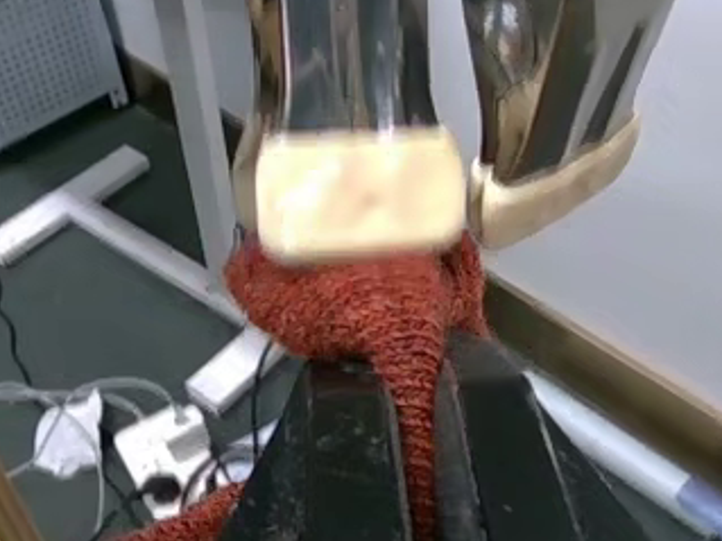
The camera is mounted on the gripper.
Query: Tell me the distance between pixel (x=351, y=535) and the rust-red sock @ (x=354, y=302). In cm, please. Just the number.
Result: 3
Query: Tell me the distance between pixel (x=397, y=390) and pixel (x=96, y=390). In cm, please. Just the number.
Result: 107
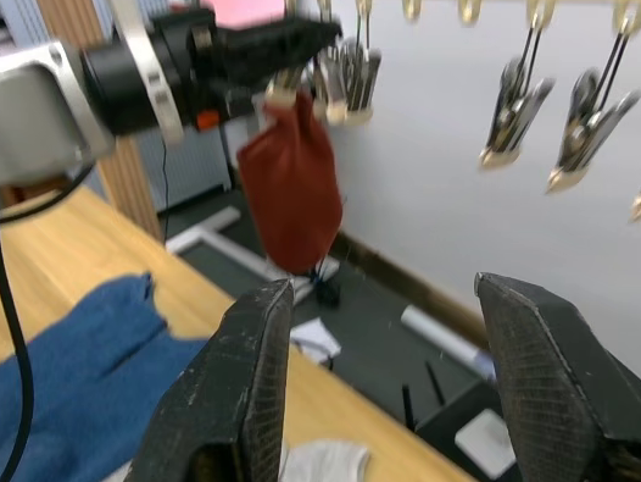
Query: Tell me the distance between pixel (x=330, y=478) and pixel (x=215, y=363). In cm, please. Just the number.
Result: 26
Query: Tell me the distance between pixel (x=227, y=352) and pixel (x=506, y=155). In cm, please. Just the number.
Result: 21
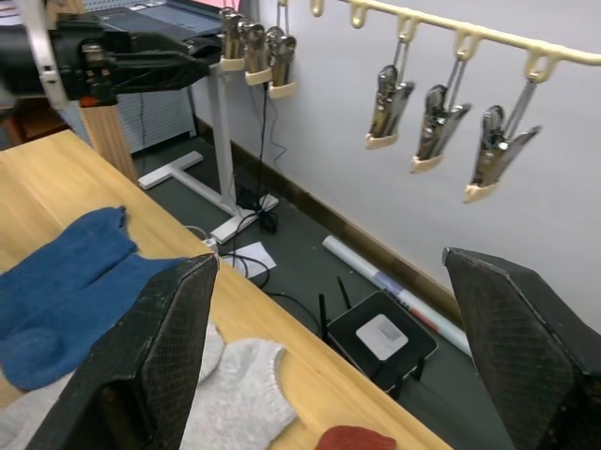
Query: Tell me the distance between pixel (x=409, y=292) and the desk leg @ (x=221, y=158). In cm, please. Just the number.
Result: 74
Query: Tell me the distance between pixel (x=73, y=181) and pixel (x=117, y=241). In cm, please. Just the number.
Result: 16
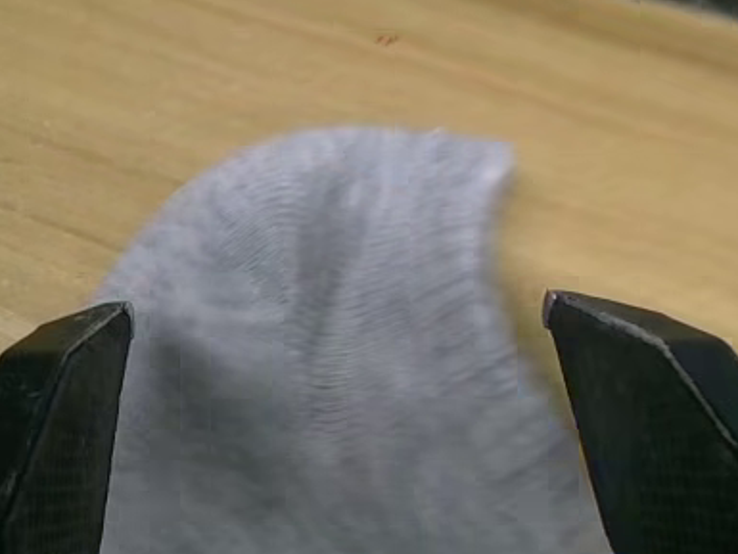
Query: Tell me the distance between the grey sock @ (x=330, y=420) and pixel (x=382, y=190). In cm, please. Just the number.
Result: 4
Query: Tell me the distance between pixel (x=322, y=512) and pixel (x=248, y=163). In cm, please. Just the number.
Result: 6
